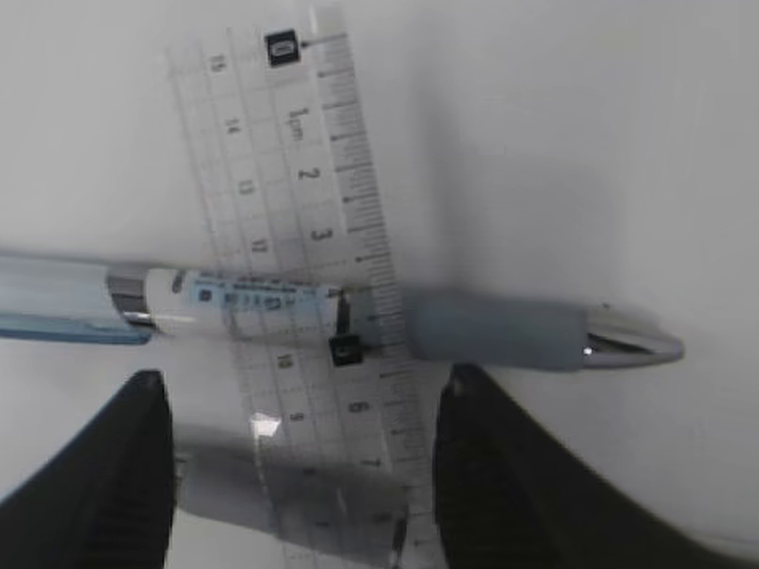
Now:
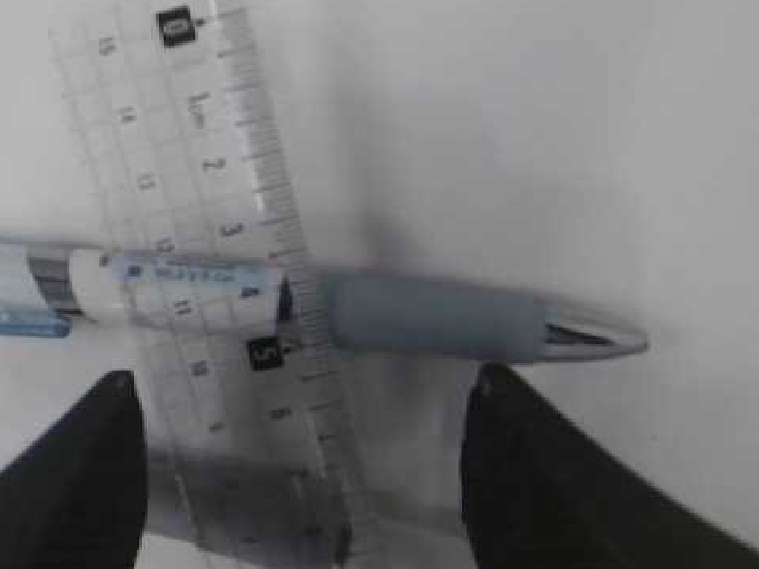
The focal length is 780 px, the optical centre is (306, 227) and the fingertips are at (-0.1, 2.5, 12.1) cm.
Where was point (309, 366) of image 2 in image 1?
[384, 365]
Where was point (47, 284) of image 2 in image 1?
[122, 300]
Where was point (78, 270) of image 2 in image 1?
[153, 288]
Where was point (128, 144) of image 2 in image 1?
[232, 152]
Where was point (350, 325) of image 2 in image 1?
[424, 333]
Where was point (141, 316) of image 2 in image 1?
[211, 327]
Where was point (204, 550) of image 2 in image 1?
[281, 533]
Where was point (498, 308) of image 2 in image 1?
[546, 318]
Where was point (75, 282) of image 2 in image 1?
[149, 299]
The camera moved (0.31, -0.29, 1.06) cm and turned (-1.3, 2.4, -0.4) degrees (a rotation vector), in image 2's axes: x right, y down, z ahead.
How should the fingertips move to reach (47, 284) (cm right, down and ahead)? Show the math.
Same point in image 1: (122, 300)
Lens distortion: small
Without the rotation = (122, 300) rotated by (1.3, -2.4, 0.4) degrees = (87, 281)
Disparity in x = 87 - 47 = 40 px
Pixels from centre = 87 - 306 = -219 px
Depth = (focal length * move right - pixels from centre * move ahead) / disparity = (780 * 0.31 - (-219) * 1.06) / 40 = (241.8 - (-232.14)) / 40 = 473.94 / 40 = 11.8 cm
Right of the camera = (x - centre x) * depth / focal length = (47 - 306) * 11.8 / 780 = -3.9 cm
Down from the camera = (y - centre y) * depth / focal length = (284 - 227) * 11.8 / 780 = 0.9 cm
Offset = (right, down, depth) - fingertips = (-3.9, 0.9, 11.8) - (-0.1, 2.5, 12.1) = (-3.8, -1.6, -0.3) cm
Would closing now pinch that exact spot? maybe
